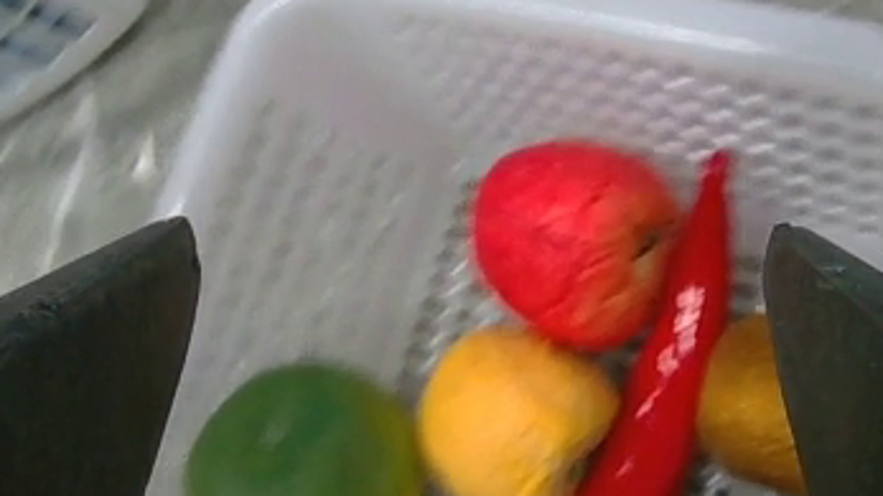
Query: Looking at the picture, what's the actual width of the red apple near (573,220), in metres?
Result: 0.064
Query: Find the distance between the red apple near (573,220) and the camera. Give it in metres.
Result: 0.304
